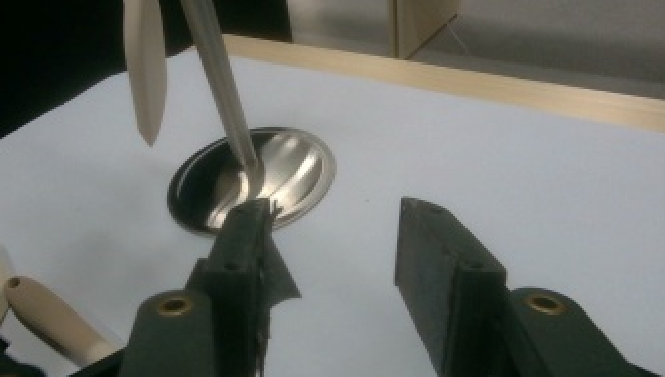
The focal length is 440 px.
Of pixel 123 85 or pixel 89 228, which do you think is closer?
pixel 89 228

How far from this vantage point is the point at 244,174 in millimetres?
367

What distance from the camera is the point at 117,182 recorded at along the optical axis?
1.302ft

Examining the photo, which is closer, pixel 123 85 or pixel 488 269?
pixel 488 269

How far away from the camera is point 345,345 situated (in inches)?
9.88

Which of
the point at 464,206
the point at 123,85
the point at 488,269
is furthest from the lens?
the point at 123,85

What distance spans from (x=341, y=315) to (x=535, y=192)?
6.66 inches

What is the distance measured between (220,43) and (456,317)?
276mm

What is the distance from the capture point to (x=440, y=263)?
78mm

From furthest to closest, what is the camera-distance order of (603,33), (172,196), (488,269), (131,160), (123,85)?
(603,33)
(123,85)
(131,160)
(172,196)
(488,269)

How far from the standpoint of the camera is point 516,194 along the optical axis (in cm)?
32.7

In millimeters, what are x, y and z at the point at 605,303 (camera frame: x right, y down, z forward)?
(152, 64, 255)

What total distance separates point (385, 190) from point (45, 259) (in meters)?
0.278

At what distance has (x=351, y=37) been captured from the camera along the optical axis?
1.925 metres

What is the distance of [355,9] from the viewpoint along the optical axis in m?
2.163

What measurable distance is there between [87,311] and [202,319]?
278mm

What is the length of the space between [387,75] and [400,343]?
345 millimetres

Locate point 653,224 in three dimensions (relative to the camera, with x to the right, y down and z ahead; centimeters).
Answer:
(20.2, 2.3, 29.2)

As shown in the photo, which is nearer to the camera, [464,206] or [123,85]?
[464,206]

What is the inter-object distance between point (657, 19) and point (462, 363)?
7.228 ft

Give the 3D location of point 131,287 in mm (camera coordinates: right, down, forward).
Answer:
(-144, 71, 301)

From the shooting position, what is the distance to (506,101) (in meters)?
0.448

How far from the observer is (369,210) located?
33.3cm
